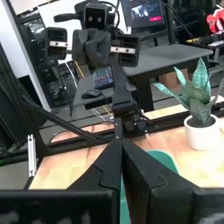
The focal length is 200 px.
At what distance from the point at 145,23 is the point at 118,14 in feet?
2.78

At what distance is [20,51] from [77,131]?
120.49 inches

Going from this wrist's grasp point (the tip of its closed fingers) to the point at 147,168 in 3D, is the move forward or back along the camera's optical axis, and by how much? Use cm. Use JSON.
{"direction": "back", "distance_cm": 3.9}

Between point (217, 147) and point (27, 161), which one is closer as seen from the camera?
point (217, 147)

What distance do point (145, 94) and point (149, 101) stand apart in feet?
0.13

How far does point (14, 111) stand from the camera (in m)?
3.00

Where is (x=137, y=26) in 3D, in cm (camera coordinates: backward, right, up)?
(-127.0, 15.7, 53.8)

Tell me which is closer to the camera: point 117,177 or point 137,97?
point 117,177

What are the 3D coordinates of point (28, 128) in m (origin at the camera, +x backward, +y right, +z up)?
(-0.743, -0.316, -0.062)

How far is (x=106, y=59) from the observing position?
0.37 m

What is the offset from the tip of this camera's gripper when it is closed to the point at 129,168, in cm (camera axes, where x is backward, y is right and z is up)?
(2.8, 0.1, -0.4)

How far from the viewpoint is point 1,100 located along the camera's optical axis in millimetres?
2814

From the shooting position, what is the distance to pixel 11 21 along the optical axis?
3.16m

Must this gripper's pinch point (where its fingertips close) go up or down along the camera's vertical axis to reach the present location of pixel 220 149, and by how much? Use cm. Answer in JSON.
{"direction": "down", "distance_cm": 8.9}

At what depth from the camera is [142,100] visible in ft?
3.62

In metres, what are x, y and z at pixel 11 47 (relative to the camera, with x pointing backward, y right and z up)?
(-3.210, -1.651, 1.056)

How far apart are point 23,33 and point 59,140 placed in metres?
3.24

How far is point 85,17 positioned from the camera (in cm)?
38.8

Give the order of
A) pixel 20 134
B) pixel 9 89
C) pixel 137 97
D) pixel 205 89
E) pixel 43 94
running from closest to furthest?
1. pixel 205 89
2. pixel 9 89
3. pixel 137 97
4. pixel 20 134
5. pixel 43 94

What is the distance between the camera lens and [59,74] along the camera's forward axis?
3545 millimetres

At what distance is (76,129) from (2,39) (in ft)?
10.27

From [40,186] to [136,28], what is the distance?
3.552ft

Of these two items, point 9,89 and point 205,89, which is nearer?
point 205,89

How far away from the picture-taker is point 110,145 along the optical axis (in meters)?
0.10

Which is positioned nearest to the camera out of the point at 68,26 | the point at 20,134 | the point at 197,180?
the point at 68,26

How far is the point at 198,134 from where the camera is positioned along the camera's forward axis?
58.5cm

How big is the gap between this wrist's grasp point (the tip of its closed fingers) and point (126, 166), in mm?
25
